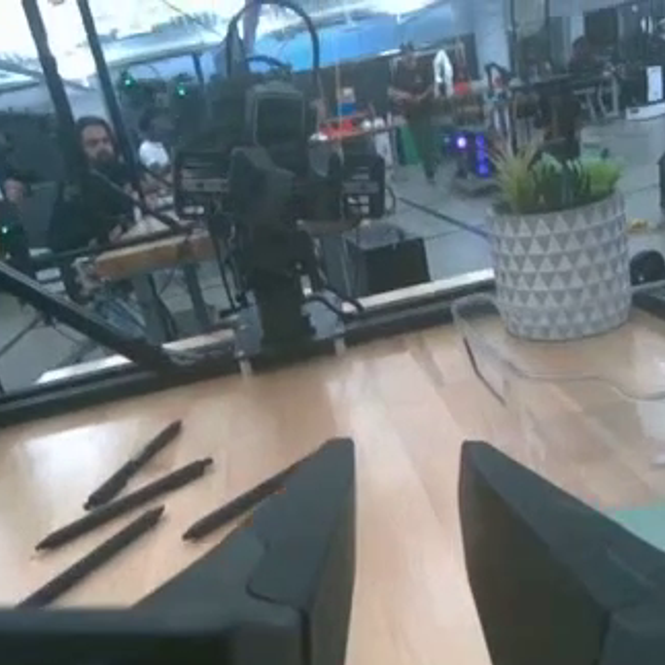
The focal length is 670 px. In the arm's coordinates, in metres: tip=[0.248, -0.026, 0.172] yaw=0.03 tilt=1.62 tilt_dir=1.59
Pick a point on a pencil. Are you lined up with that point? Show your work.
Pencil: at (71, 577)
Spot straight below the gripper: below the image
Error right in the image ≈ -0.239 m
Error up in the image ≈ 0.282 m
Image right, in the arm's axes = (cos(yaw), sin(yaw)) = (cos(0.03), sin(0.03)) = (1.000, 0.030)
Image up, in the arm's axes = (-sin(yaw), cos(yaw)) = (-0.030, 1.000)
Move = error right × image right + error up × image up = -0.239 × (1.000, 0.030) + 0.282 × (-0.030, 1.000) = (-0.247, 0.275) m
Target = tip + move = (0.248, -0.026) + (-0.247, 0.275) = (0.001, 0.249) m
Length of the move = √((-0.247)² + 0.275²) = 0.370 m
Lined up (within 0.02 m)? 0.370 ≥ 0.02, so no
